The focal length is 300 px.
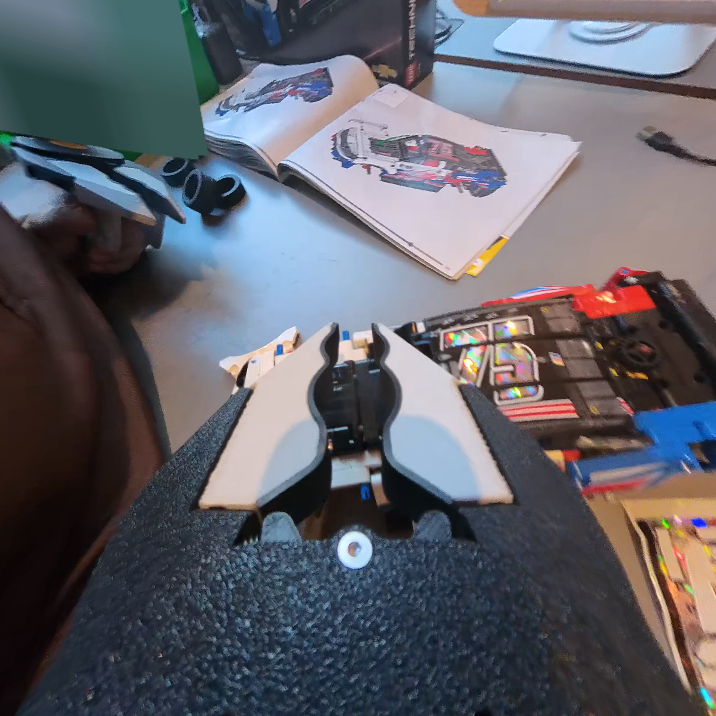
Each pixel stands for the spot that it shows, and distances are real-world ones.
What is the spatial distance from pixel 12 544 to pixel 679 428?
1.120 ft

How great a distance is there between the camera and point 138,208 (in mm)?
233

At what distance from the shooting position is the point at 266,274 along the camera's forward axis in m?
0.304

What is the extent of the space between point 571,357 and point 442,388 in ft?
0.325

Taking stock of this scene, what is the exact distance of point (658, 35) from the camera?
347 millimetres

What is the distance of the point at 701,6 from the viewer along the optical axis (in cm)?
25.0

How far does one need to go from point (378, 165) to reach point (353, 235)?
9.0 cm

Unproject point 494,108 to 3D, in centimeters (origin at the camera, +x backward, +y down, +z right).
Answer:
(-35.2, -29.2, 15.9)

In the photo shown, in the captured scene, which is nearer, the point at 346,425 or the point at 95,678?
the point at 95,678

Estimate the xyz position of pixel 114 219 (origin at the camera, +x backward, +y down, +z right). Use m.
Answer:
(-0.252, -0.116, -0.204)

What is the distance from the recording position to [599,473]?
0.469 feet

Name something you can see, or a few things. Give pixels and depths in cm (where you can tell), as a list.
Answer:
- open instruction booklet (426, 174): 31.6 cm
- sticker sheet (678, 581): 15.4 cm
- dark set box (348, 31): 38.0 cm
- cable (674, 147)

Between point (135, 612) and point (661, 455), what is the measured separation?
0.200 metres

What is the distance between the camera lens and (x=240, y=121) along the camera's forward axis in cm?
37.5

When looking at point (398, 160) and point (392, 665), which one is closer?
point (392, 665)

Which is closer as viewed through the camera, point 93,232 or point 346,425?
point 346,425

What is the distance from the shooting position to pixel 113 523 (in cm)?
20.1

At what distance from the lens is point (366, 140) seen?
1.135ft
